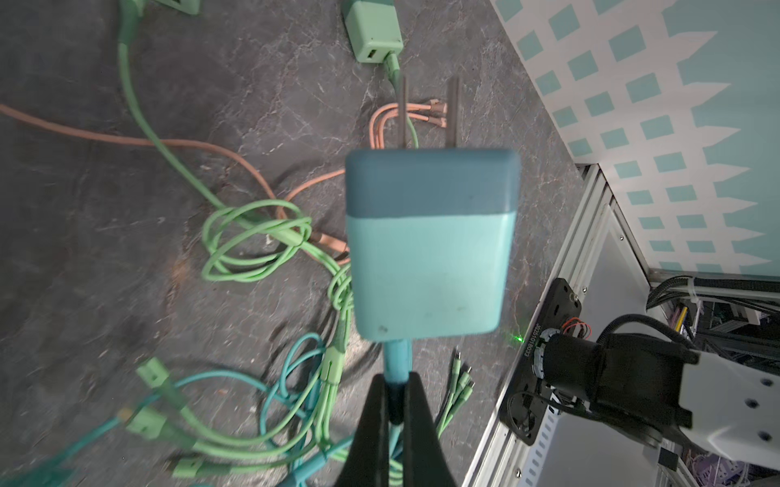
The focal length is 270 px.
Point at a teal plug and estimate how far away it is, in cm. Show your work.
Location: (432, 201)
Edge pixels: (432, 150), (435, 337)
Apparent span = √((435 - 432)² + (337 - 150)²) = 187 px
Actual span ≈ 4.3 cm
Distance = focal length · actual span / apparent span = 270 · 4.3 / 187 = 6.2 cm
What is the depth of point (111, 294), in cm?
15.8
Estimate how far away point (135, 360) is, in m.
0.163
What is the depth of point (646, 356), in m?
0.248
